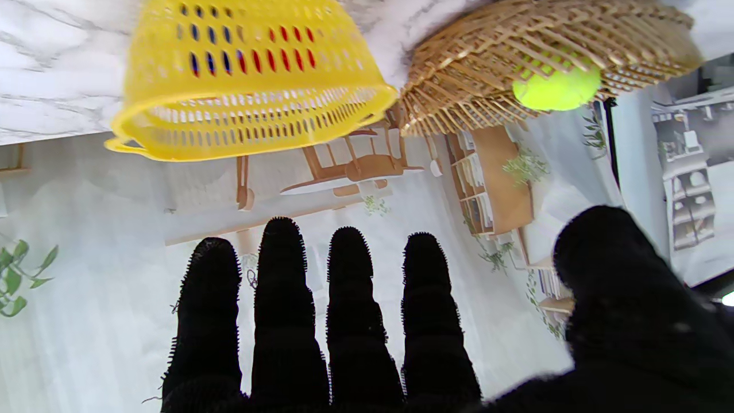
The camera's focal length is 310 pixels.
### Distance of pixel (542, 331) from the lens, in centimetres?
100.9 centimetres from the camera.

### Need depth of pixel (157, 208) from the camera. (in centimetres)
I'd estimate 56.5 centimetres.

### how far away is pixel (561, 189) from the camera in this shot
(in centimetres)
Maybe 112.3 centimetres.

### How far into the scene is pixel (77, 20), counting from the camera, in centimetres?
Roughly 16.9 centimetres from the viewpoint.

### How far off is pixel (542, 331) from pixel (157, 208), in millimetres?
roughly 1118 millimetres

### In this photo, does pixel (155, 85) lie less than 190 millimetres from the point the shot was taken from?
Yes.

